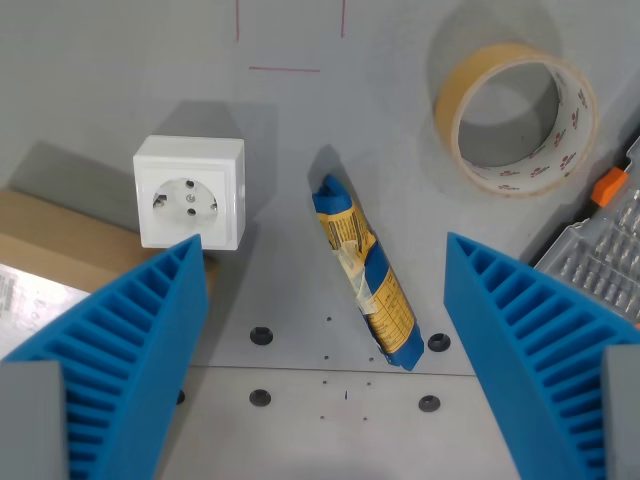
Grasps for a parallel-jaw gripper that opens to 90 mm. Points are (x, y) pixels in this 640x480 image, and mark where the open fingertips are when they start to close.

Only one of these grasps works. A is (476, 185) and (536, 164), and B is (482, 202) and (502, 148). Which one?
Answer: B

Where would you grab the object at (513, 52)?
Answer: [[535, 85], [571, 44]]

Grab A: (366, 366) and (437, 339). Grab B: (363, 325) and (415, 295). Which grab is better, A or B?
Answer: B

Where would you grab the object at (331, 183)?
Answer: [[335, 285], [402, 256]]

